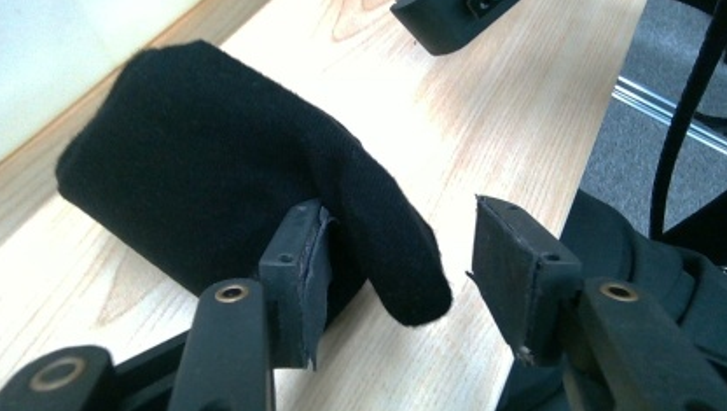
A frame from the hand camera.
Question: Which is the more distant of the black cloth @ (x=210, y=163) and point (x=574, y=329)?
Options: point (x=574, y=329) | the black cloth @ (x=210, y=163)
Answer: the black cloth @ (x=210, y=163)

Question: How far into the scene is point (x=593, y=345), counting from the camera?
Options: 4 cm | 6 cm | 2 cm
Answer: 6 cm

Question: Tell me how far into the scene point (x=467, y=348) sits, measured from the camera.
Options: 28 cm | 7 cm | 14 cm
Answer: 14 cm

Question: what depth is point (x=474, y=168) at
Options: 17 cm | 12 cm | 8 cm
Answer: 17 cm

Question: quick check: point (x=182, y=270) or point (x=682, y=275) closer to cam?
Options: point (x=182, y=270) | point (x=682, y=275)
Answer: point (x=182, y=270)

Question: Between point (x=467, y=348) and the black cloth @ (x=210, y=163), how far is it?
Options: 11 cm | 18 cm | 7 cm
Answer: 11 cm

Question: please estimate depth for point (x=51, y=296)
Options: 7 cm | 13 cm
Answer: 13 cm

